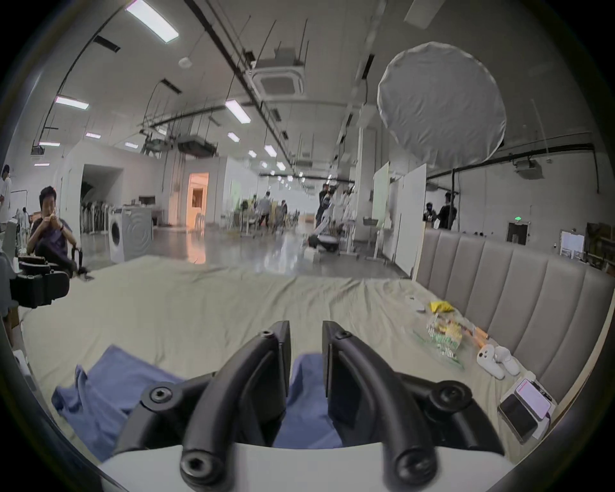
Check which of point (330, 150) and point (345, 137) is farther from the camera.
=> Point (330, 150).
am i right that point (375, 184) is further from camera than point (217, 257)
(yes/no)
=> Yes.
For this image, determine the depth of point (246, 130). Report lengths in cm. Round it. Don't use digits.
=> Six hundred thirty centimetres.
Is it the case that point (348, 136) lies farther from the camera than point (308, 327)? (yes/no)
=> Yes.
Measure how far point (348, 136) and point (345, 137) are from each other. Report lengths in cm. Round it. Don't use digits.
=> Fifteen centimetres.
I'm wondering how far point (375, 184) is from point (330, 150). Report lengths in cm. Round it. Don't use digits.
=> Four hundred seventeen centimetres.
